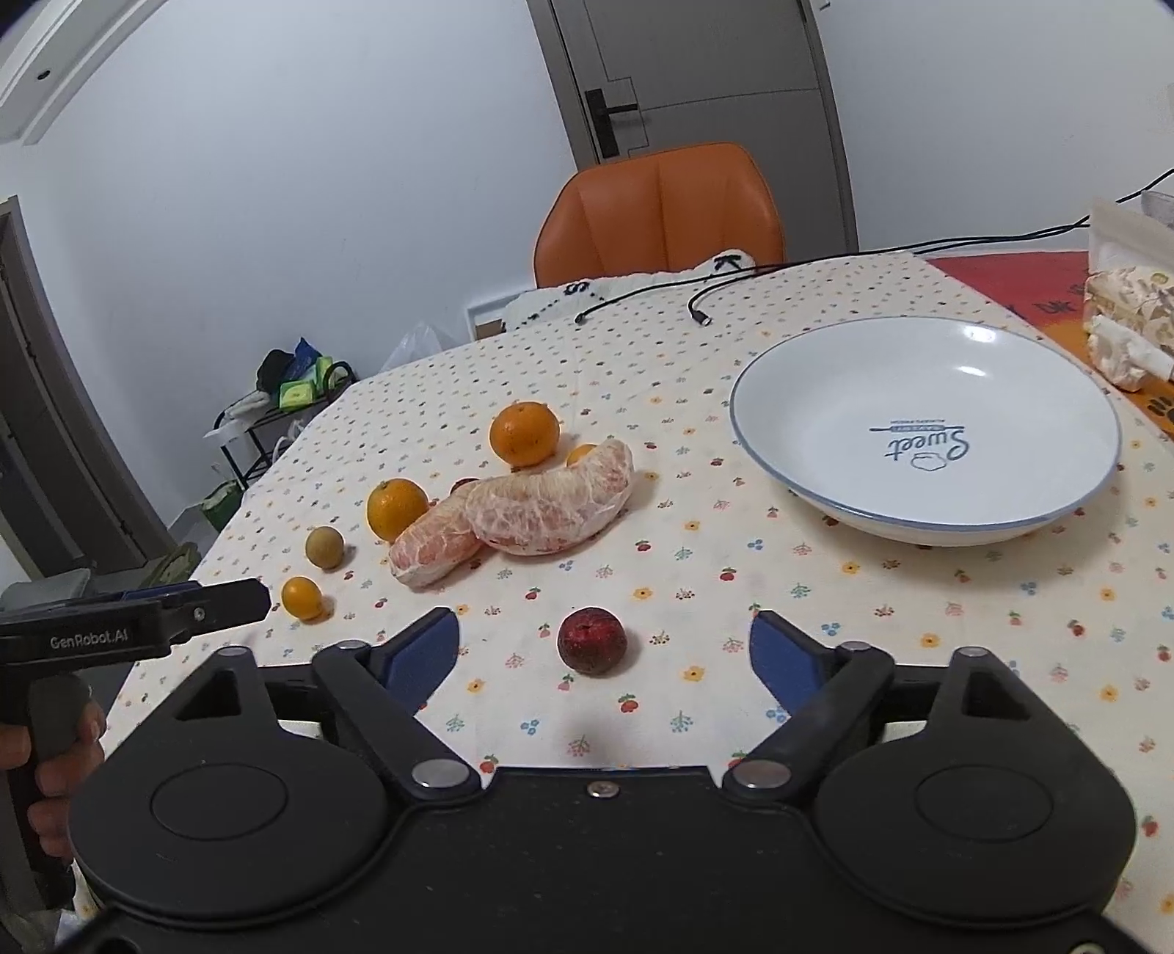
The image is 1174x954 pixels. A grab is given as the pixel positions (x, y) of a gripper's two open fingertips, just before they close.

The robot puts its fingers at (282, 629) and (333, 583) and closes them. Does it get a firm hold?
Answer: Yes

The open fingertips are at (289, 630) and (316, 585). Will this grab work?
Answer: Yes

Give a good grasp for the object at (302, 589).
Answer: [[293, 632], [324, 583]]

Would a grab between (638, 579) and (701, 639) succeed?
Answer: No

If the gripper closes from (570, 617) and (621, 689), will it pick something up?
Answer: Yes

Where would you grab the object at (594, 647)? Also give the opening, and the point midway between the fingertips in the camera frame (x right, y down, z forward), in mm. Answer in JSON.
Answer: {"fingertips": [[536, 625], [666, 678]], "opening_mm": 65, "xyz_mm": [-3, 65, 209]}

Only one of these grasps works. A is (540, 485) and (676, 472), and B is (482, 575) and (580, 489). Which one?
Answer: A

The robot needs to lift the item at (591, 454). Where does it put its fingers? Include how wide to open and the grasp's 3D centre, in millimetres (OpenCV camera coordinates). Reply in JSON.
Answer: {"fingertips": [[558, 465], [657, 520]], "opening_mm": 89, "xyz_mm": [-1, 2, 295]}

